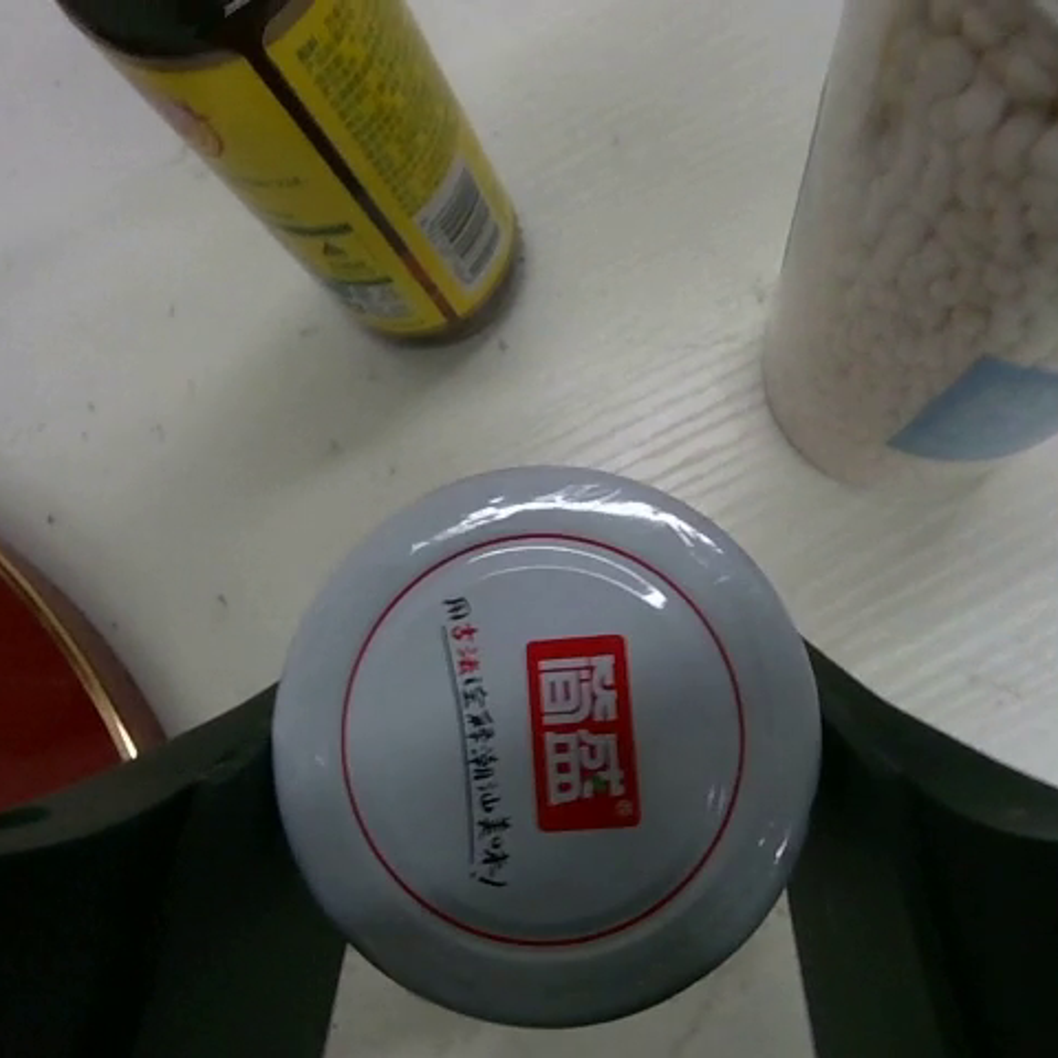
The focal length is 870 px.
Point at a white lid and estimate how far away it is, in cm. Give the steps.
Location: (545, 715)
Edge pixels: (478, 1014), (612, 477)
Size in pixels = √((612 − 478)² + (1014 − 477)²) = 553 px
Real size ≈ 5.8 cm
Distance = focal length × real size / size in pixels = 870 × 5.8 / 553 = 9.1 cm
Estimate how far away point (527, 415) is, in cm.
19.6
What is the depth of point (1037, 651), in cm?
17.8
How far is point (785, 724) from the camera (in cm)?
9.3
